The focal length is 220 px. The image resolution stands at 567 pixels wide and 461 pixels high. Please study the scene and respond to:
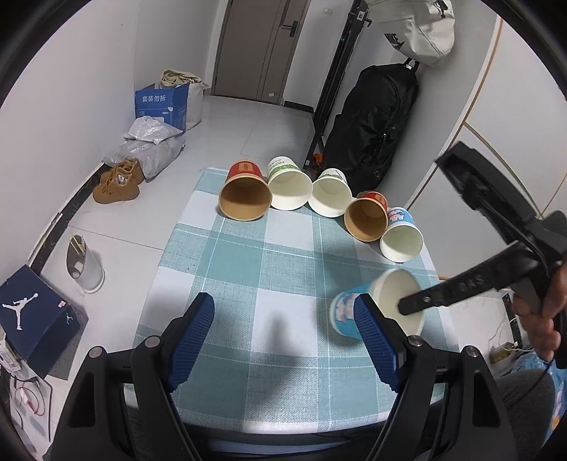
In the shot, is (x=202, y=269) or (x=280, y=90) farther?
(x=280, y=90)

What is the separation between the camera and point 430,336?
24.6 centimetres

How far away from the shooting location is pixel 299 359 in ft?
0.66

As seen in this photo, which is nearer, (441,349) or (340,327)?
(340,327)

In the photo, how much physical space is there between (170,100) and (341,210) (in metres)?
1.23

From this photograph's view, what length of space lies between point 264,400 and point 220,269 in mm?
155

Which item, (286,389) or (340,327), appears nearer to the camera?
(286,389)

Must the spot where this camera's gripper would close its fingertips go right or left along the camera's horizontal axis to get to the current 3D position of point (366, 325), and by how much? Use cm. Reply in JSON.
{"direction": "right", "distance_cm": 4.0}

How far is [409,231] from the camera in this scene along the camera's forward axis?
0.30 metres

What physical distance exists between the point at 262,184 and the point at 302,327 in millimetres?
198

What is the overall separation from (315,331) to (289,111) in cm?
246.6

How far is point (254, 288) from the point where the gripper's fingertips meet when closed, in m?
0.12

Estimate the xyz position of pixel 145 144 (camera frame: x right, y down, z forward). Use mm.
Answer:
(-734, -520, 916)

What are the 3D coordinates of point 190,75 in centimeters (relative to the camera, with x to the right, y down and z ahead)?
(-65.0, -116.7, 109.9)

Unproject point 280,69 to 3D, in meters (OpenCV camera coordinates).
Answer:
(-0.024, -1.915, 1.880)

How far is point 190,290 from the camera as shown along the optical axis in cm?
22.3

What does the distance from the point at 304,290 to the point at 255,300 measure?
6.1cm

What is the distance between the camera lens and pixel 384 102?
1.424ft

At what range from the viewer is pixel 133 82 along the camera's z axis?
0.79 m

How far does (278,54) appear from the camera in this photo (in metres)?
1.73

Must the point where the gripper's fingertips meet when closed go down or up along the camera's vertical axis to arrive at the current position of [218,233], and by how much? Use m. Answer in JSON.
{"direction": "up", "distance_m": 0.045}

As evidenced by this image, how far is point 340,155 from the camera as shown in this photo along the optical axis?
2.043ft

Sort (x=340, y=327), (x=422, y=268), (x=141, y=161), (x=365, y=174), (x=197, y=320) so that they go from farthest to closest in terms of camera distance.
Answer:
(x=141, y=161) > (x=365, y=174) > (x=422, y=268) > (x=340, y=327) > (x=197, y=320)

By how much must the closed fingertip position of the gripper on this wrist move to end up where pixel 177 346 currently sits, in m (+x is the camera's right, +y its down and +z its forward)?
(-0.039, 0.005, -0.062)

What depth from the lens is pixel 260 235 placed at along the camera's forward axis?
302 mm

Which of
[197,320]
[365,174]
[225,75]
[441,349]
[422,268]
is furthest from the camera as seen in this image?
[225,75]

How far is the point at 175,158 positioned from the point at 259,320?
1.18 meters
